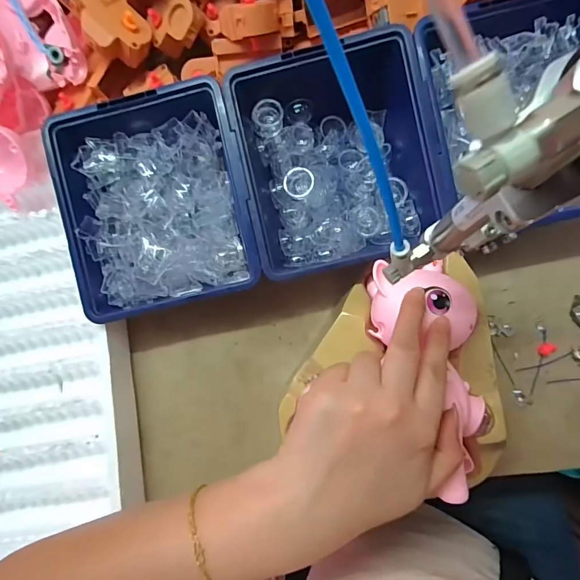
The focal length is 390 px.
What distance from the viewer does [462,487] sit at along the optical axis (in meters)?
0.231

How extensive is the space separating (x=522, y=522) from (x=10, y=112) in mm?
610

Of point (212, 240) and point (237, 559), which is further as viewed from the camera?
point (212, 240)

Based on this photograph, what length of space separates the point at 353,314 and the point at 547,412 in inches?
7.14

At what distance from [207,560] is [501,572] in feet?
0.840

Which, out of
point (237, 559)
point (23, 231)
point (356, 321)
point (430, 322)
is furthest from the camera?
point (23, 231)

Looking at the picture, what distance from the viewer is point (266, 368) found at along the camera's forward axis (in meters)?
0.343

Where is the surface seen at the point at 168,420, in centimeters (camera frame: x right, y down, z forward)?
(-10.8, 11.6, 34.6)

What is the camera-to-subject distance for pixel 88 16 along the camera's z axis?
12.52 inches

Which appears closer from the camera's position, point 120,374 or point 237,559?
point 237,559

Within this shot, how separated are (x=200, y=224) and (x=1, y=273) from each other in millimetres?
189

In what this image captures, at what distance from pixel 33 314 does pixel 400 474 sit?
0.343 metres

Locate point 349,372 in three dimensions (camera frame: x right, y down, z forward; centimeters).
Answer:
(3.4, 4.7, 22.3)

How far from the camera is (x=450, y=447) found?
219mm

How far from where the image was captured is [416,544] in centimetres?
32.9

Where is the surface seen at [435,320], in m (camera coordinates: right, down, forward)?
(0.093, 0.019, 0.250)

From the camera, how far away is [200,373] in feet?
1.137

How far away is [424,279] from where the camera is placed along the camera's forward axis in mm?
271

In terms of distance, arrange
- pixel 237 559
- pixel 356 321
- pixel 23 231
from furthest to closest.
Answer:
pixel 23 231 > pixel 356 321 > pixel 237 559

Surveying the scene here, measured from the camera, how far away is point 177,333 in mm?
362

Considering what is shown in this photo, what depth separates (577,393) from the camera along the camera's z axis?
31.9cm

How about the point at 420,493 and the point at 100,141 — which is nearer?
the point at 420,493

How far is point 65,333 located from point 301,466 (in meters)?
0.254
